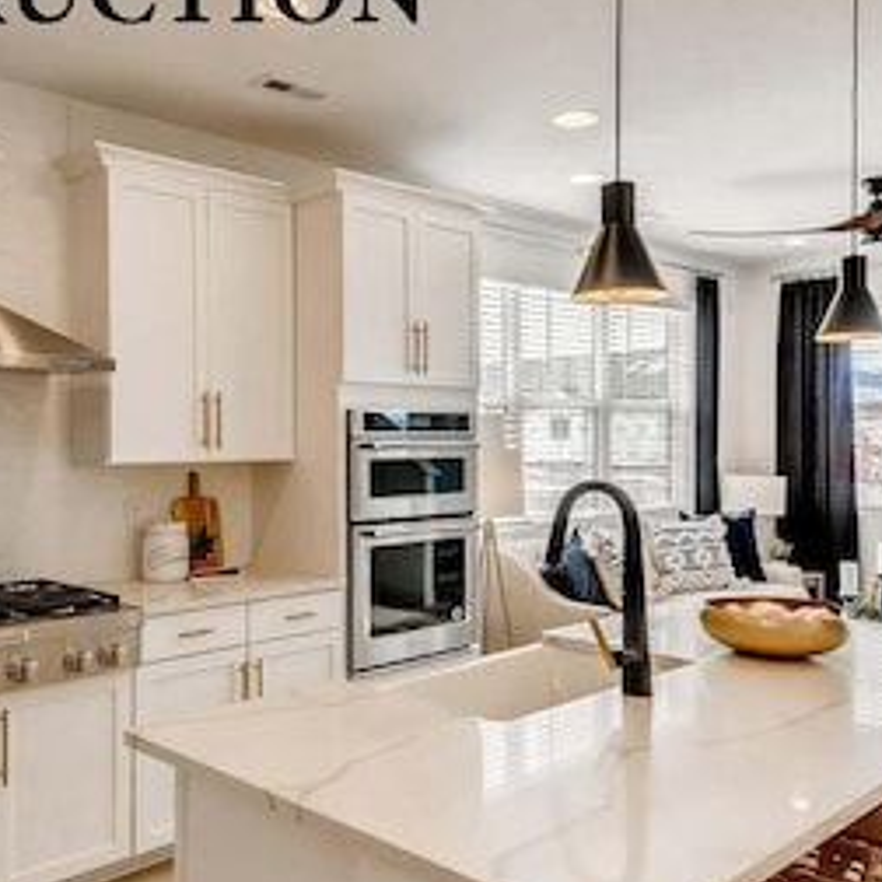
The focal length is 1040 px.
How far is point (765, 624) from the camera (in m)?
2.311
